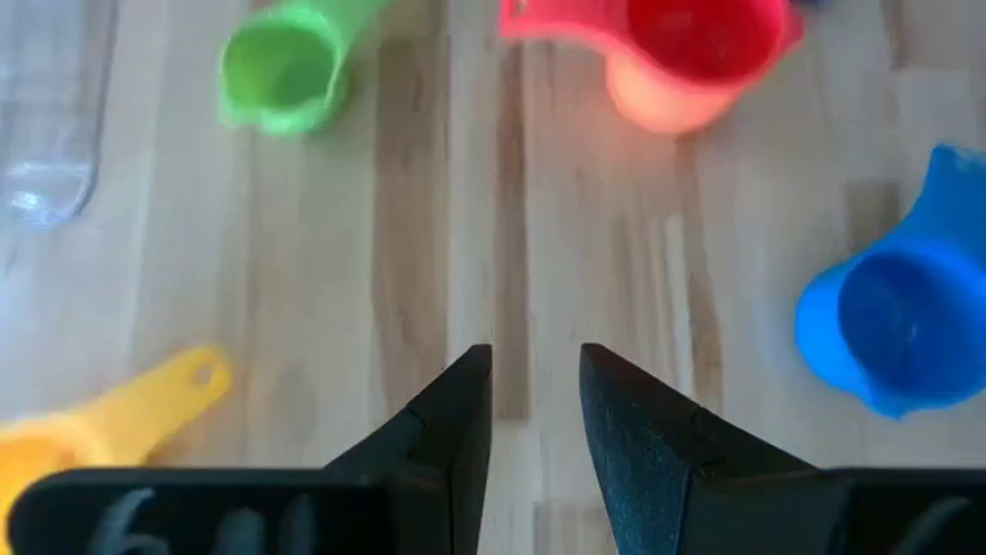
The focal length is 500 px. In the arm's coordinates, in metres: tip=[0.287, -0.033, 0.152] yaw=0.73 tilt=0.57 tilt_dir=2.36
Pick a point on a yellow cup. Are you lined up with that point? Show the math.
Yellow cup: pixel (103, 433)
Where the gripper would land: (527, 382)
Error right in the picture ≈ -0.196 m
Error up in the picture ≈ -0.024 m
Picture right, in the arm's axes = (cos(yaw), sin(yaw)) = (cos(0.73), sin(0.73)) = (0.745, 0.667)
Picture up, in the arm's axes = (-sin(yaw), cos(yaw)) = (-0.667, 0.745)
Move = error right × picture right + error up × picture up = -0.196 × (0.745, 0.667) + (-0.024) × (-0.667, 0.745) = (-0.130, -0.149) m
Goal = tip + move = (0.287, -0.033) + (-0.130, -0.149) = (0.157, -0.182) m
Length of the move = √((-0.130)² + (-0.149)²) = 0.198 m
Lined up (within 0.02 m)? 0.198 ≥ 0.02, so no
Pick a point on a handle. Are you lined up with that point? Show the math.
Handle: pixel (134, 417)
Where the gripper would land: (527, 382)
Error right in the picture ≈ -0.185 m
Error up in the picture ≈ -0.017 m
Picture right, in the arm's axes = (cos(yaw), sin(yaw)) = (cos(0.73), sin(0.73)) = (0.745, 0.667)
Picture up, in the arm's axes = (-sin(yaw), cos(yaw)) = (-0.667, 0.745)
Move = error right × picture right + error up × picture up = -0.185 × (0.745, 0.667) + (-0.017) × (-0.667, 0.745) = (-0.126, -0.136) m
Goal = tip + move = (0.287, -0.033) + (-0.126, -0.136) = (0.161, -0.169) m
Length of the move = √((-0.126)² + (-0.136)²) = 0.185 m
Lined up (within 0.02 m)? 0.185 ≥ 0.02, so no
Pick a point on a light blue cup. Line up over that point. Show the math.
Light blue cup: pixel (891, 309)
Where the gripper would land: (527, 382)
Error right in the picture ≈ 0.194 m
Error up in the picture ≈ 0.037 m
Picture right, in the arm's axes = (cos(yaw), sin(yaw)) = (cos(0.73), sin(0.73)) = (0.745, 0.667)
Picture up, in the arm's axes = (-sin(yaw), cos(yaw)) = (-0.667, 0.745)
Move = error right × picture right + error up × picture up = 0.194 × (0.745, 0.667) + 0.037 × (-0.667, 0.745) = (0.120, 0.157) m
Goal = tip + move = (0.287, -0.033) + (0.120, 0.157) = (0.407, 0.124) m
Length of the move = √(0.120² + 0.157²) = 0.198 m
Already lined up (within 0.02 m)? 0.198 ≥ 0.02, so no
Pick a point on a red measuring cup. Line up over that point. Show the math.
Red measuring cup: pixel (689, 51)
Where the gripper would land: (527, 382)
Error right in the picture ≈ 0.097 m
Error up in the picture ≈ 0.187 m
Picture right, in the arm's axes = (cos(yaw), sin(yaw)) = (cos(0.73), sin(0.73)) = (0.745, 0.667)
Picture up, in the arm's axes = (-sin(yaw), cos(yaw)) = (-0.667, 0.745)
Move = error right × picture right + error up × picture up = 0.097 × (0.745, 0.667) + 0.187 × (-0.667, 0.745) = (-0.052, 0.204) m
Goal = tip + move = (0.287, -0.033) + (-0.052, 0.204) = (0.235, 0.171) m
Length of the move = √((-0.052)² + 0.204²) = 0.211 m
Already lined up (within 0.02 m)? 0.211 ≥ 0.02, so no
